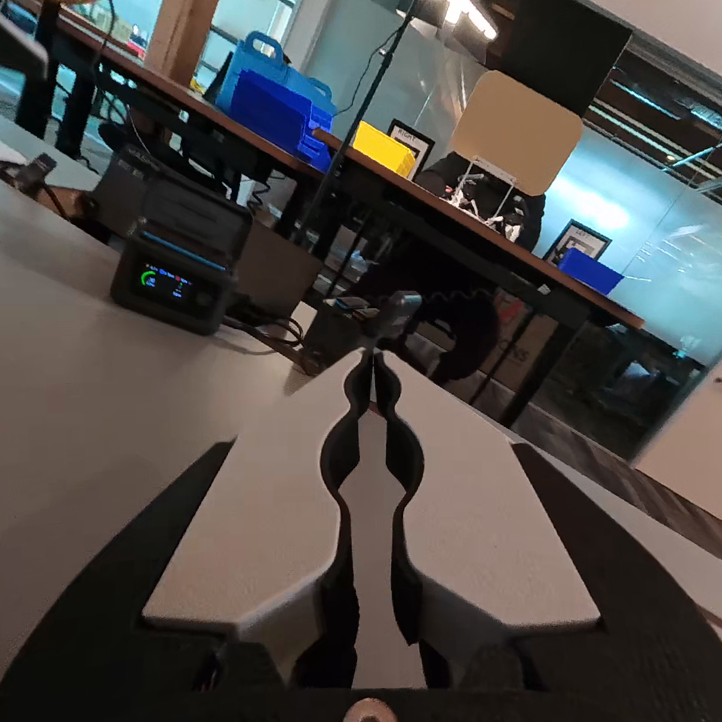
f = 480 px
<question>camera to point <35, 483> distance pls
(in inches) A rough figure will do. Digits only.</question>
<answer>7</answer>
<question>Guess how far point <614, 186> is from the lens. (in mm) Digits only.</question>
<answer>3437</answer>
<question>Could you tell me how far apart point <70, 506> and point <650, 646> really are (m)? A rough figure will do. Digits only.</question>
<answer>0.19</answer>
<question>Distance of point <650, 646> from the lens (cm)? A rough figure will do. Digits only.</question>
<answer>6</answer>
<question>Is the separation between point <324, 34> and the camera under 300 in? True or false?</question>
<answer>True</answer>
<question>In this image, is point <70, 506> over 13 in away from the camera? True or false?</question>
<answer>False</answer>
